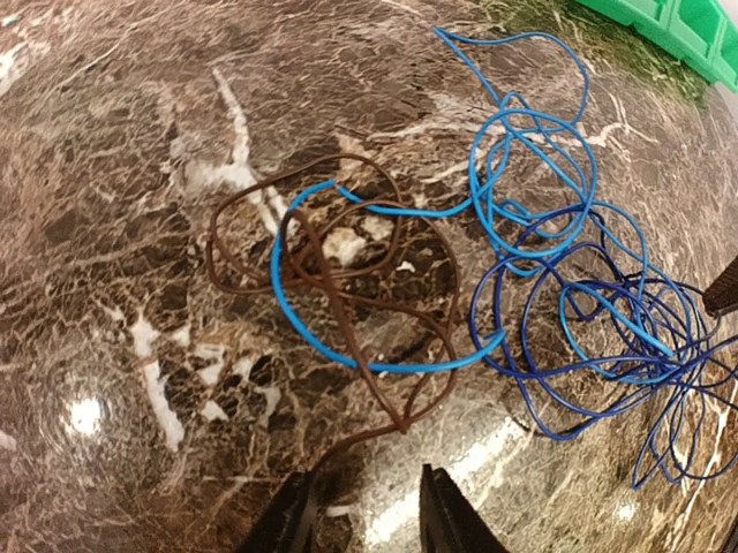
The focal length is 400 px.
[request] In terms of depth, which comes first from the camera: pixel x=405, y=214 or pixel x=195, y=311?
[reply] Pixel x=195, y=311
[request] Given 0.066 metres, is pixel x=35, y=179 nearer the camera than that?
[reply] No
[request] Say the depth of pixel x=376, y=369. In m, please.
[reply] Roughly 0.116 metres
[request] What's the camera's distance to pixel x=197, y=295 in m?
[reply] Roughly 0.109 metres
